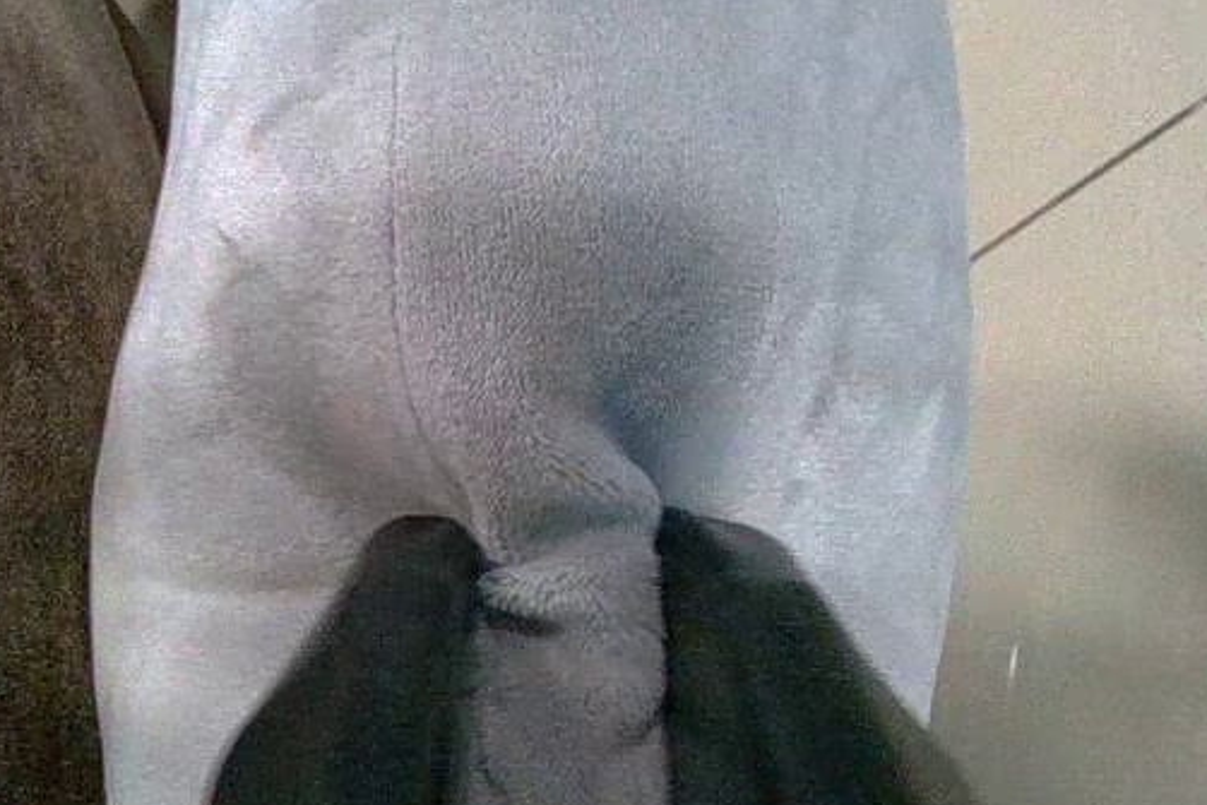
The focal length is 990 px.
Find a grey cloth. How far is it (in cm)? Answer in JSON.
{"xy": [561, 222], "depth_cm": 8.8}
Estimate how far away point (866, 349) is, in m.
0.117
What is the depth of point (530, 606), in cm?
8.5
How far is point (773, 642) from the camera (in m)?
0.071
